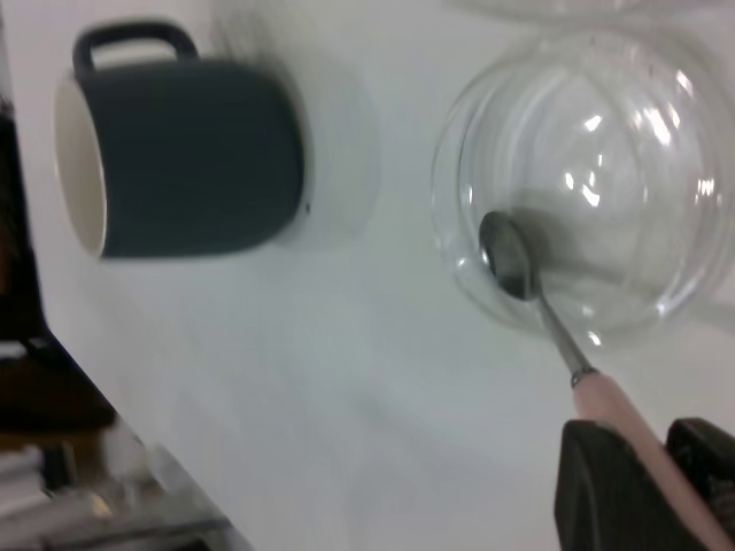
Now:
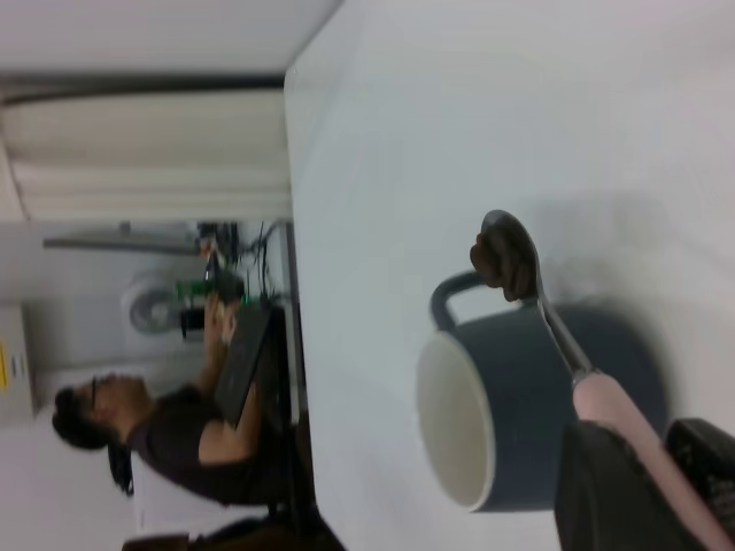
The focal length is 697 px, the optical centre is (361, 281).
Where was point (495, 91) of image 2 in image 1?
out of view
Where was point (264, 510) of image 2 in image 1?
[19, 347]
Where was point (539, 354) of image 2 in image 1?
[167, 94]
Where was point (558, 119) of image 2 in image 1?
out of view
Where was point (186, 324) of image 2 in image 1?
out of view
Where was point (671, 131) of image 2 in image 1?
out of view
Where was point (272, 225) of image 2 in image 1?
out of view
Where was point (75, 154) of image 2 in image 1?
out of view
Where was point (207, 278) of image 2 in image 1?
out of view
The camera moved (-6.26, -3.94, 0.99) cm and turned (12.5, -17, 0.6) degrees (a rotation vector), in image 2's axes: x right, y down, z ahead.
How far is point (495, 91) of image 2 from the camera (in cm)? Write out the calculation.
Match in image 1: out of view, so can't triangulate
Depth by eye ≈ 40.5 cm
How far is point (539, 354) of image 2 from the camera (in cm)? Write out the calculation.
Match in image 1: (167, 94)
Lens distortion: small
Without the rotation = (167, 94) rotated by (-12.5, 17, -0.6) degrees = (381, 256)
Shift in x = 381 - 539 = -158 px
Pixels from centre = 381 - 361 = 20 px
Depth = (focal length · move right - pixels from centre · move ahead) / shift = (697 · (-6.26) - 20 · 0.99) / (-158) = (-4363.22 - 19.8) / (-158) = -4383.02 / (-158) = 27.7 cm
